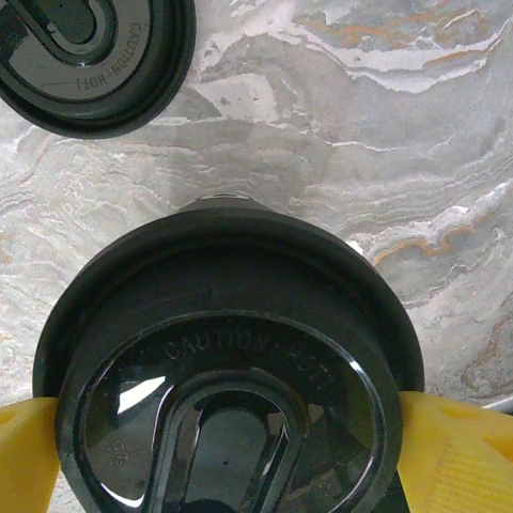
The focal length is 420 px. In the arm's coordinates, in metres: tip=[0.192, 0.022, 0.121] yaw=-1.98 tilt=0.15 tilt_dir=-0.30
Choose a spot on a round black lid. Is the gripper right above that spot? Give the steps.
Round black lid: at (227, 374)
Spot straight below the gripper: (227, 414)
Error right in the image: about 0.001 m
Error up in the image: about 0.018 m
Image right, in the arm's axes = (cos(yaw), sin(yaw)) = (cos(-1.98), sin(-1.98)) = (-0.398, -0.917)
Image up, in the arm's axes = (-sin(yaw), cos(yaw)) = (0.917, -0.398)
Move = error right * image right + error up * image up = 0.001 * (-0.398, -0.917) + 0.018 * (0.917, -0.398) = (0.016, -0.008) m
New position = tip + move = (0.192, 0.022) + (0.016, -0.008) = (0.208, 0.014) m
Length of the move = sqrt(0.016^2 + (-0.008)^2) = 0.018 m
Lined up (within 0.02 m)? 0.018 < 0.02, so yes
